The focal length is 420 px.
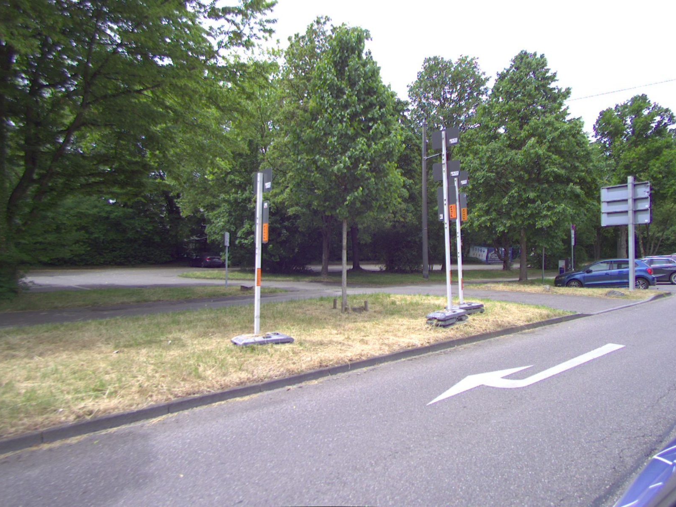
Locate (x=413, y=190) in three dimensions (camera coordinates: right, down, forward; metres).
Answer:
(4.86, -3.90, 27.17)

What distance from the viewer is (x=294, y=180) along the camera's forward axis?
10778mm

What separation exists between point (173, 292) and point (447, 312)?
393 inches

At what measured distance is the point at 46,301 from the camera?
11479mm

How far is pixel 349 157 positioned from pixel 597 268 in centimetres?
1559

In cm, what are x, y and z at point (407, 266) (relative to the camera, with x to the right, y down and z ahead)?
(459, 82, 2806)

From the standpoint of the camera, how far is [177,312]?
31.7 feet

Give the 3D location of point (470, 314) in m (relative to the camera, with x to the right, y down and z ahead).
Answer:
(2.56, 1.13, 8.23)

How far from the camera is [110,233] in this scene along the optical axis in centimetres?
3581

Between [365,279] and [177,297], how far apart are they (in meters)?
10.4

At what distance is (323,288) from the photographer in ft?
58.9

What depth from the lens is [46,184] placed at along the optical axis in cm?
1179

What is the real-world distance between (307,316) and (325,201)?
2.65 meters

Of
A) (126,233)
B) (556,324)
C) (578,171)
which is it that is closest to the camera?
(556,324)

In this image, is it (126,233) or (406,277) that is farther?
(126,233)

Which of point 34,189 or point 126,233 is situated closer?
point 34,189

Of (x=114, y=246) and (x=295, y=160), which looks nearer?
(x=295, y=160)

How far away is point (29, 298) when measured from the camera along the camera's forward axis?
460 inches

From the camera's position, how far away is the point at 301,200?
10102 mm

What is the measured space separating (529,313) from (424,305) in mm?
2543

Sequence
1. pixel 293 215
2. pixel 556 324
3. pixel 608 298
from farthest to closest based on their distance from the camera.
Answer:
pixel 293 215 > pixel 608 298 > pixel 556 324

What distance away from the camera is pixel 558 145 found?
19654mm

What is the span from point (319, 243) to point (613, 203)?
15.7m
